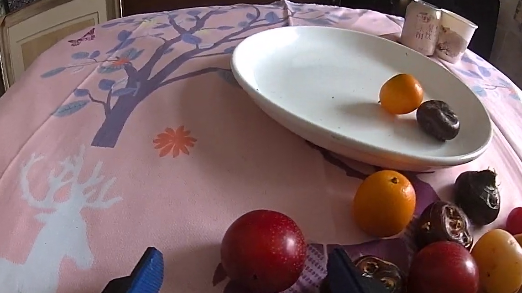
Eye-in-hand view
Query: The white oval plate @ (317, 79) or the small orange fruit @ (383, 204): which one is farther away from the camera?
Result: white oval plate
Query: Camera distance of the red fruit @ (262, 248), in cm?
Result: 11.4
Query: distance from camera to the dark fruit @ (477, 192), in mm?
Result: 144
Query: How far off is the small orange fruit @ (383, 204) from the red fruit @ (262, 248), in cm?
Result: 6.9
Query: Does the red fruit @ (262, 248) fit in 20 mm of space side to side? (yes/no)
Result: No.
